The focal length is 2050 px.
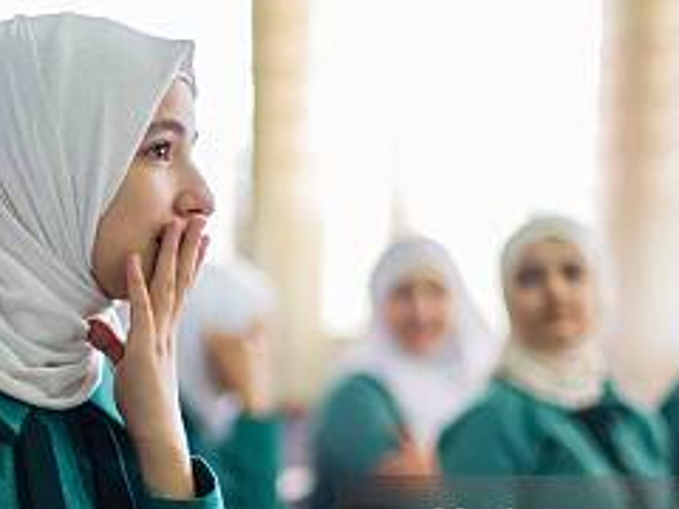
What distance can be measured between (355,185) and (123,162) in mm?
3403

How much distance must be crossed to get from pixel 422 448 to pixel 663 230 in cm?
74

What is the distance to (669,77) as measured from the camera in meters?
4.76

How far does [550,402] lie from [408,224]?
3.84ft

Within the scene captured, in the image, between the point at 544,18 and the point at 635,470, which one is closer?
the point at 635,470

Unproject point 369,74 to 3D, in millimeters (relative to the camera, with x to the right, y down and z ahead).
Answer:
(73, -451, 5207)

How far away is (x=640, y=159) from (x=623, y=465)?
3.33 ft

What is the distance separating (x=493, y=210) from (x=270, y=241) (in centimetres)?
63

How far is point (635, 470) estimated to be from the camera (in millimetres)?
4013

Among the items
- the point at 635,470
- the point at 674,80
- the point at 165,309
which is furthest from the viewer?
the point at 674,80

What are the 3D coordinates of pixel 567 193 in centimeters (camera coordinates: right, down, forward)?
(53, -14, 489)

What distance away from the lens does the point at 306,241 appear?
5.27 meters

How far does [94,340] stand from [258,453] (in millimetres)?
2479

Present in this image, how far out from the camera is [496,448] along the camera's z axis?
3863mm

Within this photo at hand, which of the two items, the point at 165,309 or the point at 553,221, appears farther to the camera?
the point at 553,221

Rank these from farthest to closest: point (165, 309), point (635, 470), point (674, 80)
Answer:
point (674, 80) → point (635, 470) → point (165, 309)

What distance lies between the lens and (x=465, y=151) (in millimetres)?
5033

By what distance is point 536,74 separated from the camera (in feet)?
16.2

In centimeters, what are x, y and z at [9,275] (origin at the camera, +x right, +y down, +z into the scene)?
(-29, 2, 180)

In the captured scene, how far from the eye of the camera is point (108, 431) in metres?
1.80

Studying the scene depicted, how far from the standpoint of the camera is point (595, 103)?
486cm

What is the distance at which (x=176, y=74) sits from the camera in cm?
186
